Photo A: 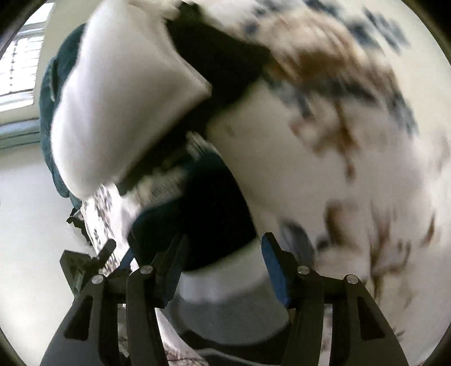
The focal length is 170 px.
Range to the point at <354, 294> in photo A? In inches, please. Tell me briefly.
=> Roughly 2 in from the viewpoint.
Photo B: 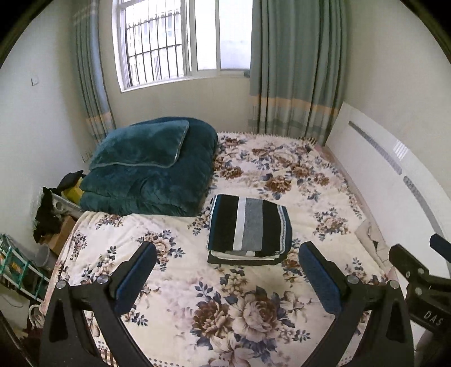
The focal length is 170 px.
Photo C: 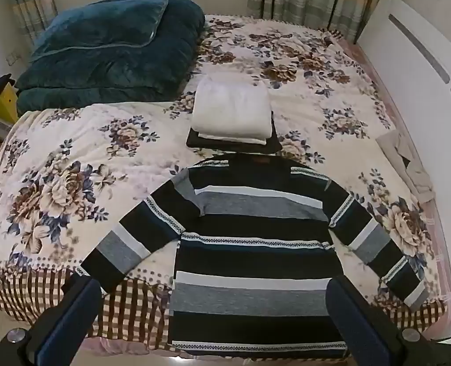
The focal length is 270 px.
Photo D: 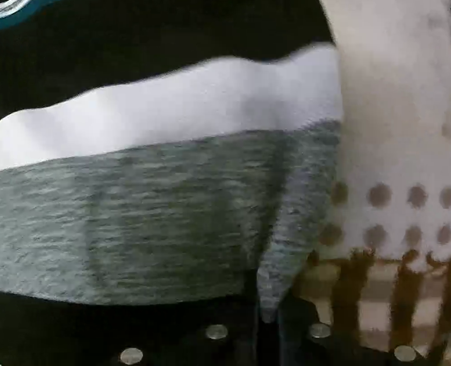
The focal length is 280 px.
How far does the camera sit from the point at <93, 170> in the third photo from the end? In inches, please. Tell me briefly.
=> Its depth is about 31 in.
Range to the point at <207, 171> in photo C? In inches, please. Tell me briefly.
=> 29 in.
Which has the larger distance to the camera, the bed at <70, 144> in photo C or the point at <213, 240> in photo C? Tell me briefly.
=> My answer is the bed at <70, 144> in photo C.
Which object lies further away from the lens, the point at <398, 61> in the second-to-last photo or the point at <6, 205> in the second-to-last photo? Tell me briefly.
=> The point at <398, 61> in the second-to-last photo, I'd say.
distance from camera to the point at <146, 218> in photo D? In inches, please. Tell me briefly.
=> 5 in from the camera.
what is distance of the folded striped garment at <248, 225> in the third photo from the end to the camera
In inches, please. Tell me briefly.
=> The depth is 21 in.
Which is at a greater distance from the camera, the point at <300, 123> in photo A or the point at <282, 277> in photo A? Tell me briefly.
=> The point at <300, 123> in photo A is deeper.
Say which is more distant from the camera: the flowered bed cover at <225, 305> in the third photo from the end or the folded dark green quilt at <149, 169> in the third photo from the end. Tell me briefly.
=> That would be the folded dark green quilt.
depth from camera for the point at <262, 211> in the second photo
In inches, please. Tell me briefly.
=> Around 23 in.
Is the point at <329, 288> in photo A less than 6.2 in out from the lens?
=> yes
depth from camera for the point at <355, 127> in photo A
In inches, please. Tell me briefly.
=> Somewhere near 4 in.
